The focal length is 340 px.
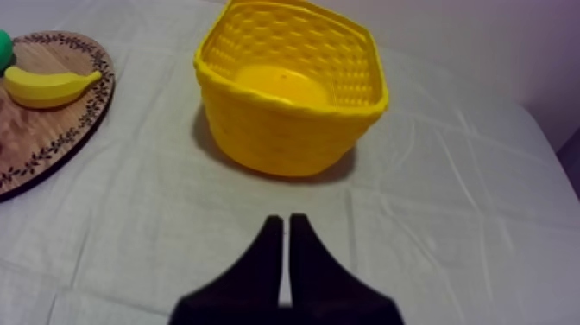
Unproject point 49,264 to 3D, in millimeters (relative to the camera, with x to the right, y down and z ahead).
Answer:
(-202, 82, 207)

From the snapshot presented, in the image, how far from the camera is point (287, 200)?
0.321 metres

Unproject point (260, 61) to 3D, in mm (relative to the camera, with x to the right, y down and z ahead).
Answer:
(-53, -138, 439)

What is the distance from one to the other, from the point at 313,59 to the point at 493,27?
41.3 centimetres

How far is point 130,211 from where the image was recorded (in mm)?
264

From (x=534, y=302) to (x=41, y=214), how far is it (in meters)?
0.544

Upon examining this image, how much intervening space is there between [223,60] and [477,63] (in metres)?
0.536

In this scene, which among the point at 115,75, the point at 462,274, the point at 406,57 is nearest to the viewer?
the point at 462,274

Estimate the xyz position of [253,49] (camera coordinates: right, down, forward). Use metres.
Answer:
(-0.061, -0.150, 0.423)

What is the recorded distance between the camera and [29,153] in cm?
25.3

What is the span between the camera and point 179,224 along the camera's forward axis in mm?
272

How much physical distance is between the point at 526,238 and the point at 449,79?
35.1cm

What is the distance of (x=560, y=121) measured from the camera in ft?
2.272

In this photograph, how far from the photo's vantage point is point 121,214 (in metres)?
0.259

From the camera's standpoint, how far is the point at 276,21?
0.403 metres

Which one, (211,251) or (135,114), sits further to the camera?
(135,114)

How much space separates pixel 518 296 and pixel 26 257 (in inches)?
20.02

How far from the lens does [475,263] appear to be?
33.4 centimetres

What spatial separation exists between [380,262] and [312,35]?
29.0 cm

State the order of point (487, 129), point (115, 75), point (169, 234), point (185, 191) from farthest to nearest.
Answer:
point (487, 129) > point (115, 75) > point (185, 191) > point (169, 234)

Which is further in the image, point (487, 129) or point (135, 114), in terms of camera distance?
point (487, 129)

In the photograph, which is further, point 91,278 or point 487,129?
point 487,129

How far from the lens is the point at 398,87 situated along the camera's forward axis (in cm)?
52.1
